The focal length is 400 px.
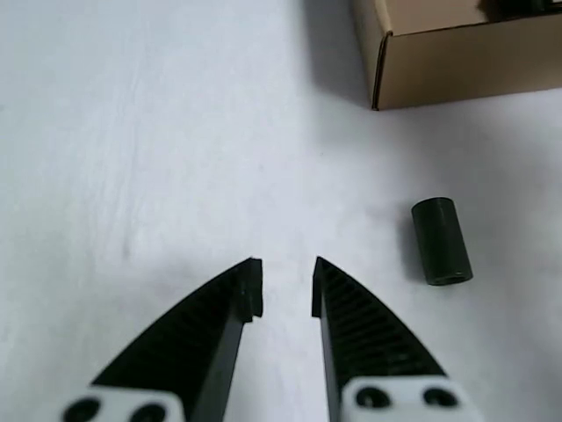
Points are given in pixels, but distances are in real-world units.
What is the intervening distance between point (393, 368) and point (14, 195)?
220 mm

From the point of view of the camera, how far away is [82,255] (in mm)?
196

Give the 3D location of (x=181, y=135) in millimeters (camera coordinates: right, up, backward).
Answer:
(-56, 42, -222)

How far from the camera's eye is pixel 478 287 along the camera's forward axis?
6.55 inches

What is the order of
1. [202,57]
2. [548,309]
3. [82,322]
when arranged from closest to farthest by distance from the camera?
1. [548,309]
2. [82,322]
3. [202,57]

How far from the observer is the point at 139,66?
0.251 meters

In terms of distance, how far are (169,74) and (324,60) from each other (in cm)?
9.5

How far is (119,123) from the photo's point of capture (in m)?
0.232

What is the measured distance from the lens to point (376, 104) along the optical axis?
0.678 ft

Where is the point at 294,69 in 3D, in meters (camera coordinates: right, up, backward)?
(0.008, 0.083, -0.233)

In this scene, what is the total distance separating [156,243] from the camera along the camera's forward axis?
19.4cm

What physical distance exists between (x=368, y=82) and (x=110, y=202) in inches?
5.94

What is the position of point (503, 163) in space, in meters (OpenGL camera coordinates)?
(0.106, 0.023, -0.189)

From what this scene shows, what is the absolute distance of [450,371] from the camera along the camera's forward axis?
0.154 m

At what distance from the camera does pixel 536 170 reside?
7.31 inches

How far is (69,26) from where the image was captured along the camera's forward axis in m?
0.278

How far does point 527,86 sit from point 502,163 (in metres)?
0.044

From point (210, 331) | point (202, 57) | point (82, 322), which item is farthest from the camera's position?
point (202, 57)

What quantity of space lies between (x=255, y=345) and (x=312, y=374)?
0.026 meters

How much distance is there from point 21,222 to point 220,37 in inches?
6.25

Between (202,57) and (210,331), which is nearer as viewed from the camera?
(210,331)

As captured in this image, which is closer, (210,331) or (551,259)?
(210,331)
